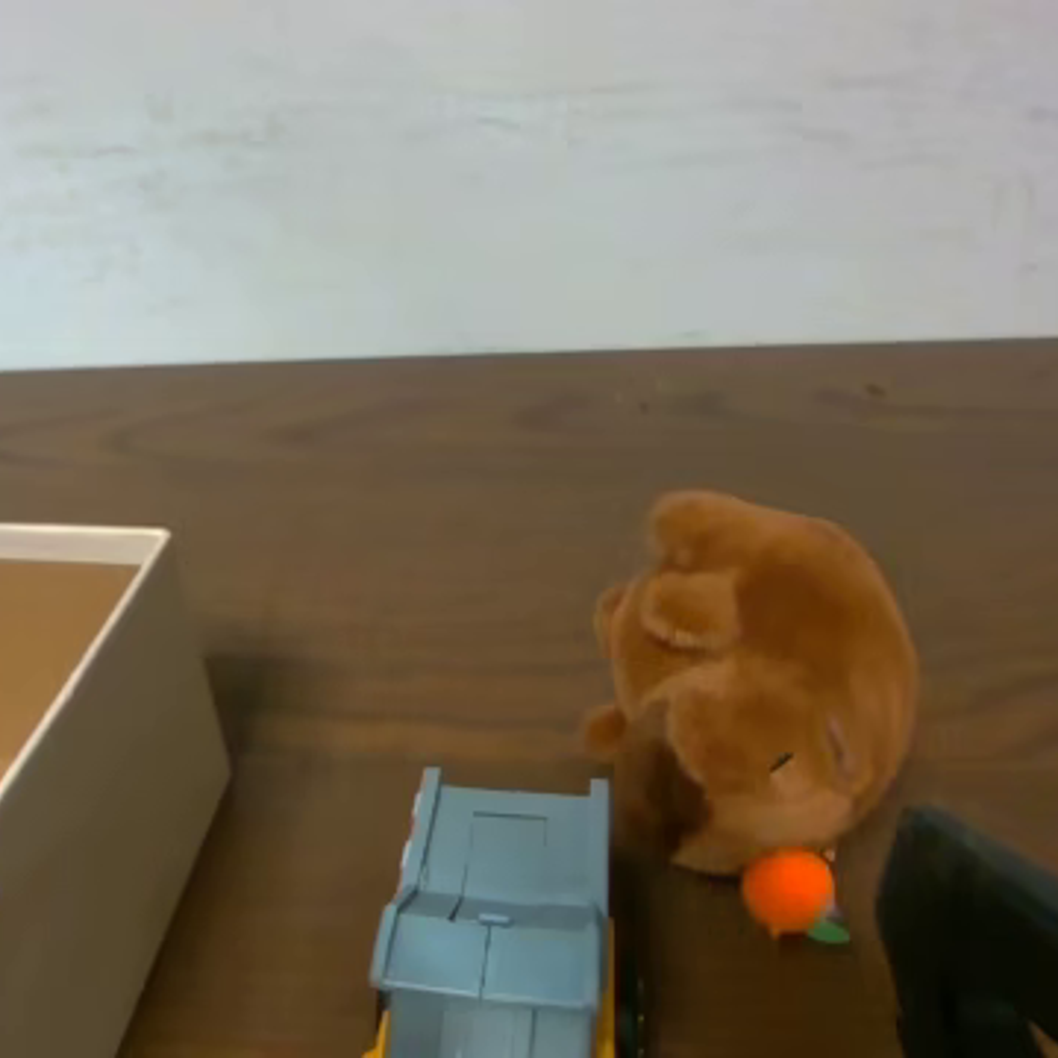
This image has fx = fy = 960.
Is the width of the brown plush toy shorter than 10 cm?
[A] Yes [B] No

A

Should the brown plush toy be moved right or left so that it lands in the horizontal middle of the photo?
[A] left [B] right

A

